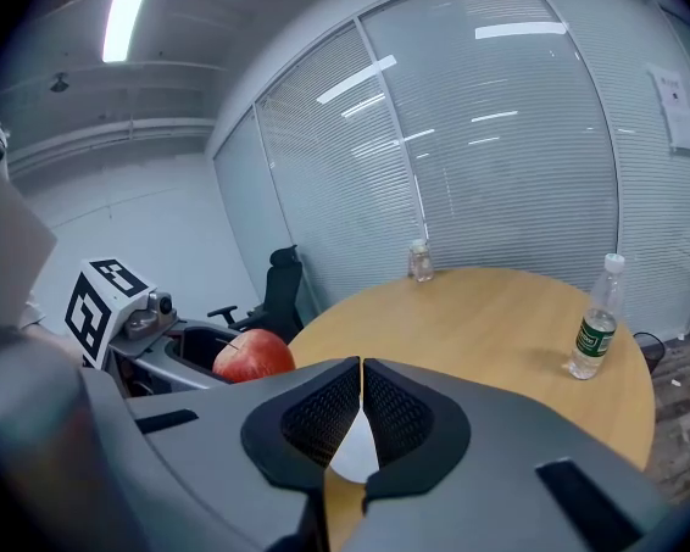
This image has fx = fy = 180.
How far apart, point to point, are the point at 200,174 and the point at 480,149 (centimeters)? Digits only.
280.0

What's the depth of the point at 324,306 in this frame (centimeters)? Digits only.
159.7

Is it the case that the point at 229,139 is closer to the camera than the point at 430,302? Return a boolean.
False

